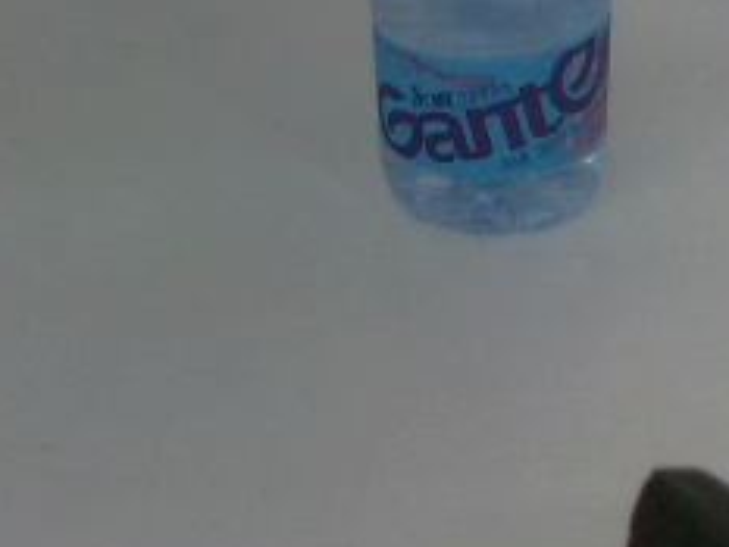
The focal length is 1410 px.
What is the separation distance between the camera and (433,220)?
0.42 metres

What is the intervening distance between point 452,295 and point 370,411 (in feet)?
0.17

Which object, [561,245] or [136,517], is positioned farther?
[561,245]

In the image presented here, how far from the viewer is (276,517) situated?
33.1 cm

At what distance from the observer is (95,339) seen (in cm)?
38.8

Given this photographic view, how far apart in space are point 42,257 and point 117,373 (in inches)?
2.56

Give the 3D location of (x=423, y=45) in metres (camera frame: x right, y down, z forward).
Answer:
(0.016, -0.062, 0.390)

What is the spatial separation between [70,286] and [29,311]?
0.052 ft

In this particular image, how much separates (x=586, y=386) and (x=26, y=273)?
0.16 meters

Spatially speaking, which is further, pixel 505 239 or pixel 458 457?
pixel 505 239

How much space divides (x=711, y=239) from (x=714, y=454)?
0.293 feet

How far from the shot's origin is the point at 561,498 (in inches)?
13.21

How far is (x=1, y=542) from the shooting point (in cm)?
32.5

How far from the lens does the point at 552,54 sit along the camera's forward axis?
390 millimetres

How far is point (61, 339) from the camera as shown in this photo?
0.39 metres

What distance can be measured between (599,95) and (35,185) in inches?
7.03

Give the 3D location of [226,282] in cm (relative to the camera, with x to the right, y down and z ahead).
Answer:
(-3.9, 0.3, 40.9)

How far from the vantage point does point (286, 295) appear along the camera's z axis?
402 mm

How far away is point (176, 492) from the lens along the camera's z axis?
338mm

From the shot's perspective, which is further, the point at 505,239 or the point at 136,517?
the point at 505,239

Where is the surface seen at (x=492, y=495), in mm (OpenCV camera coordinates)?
(28, 50, 336)
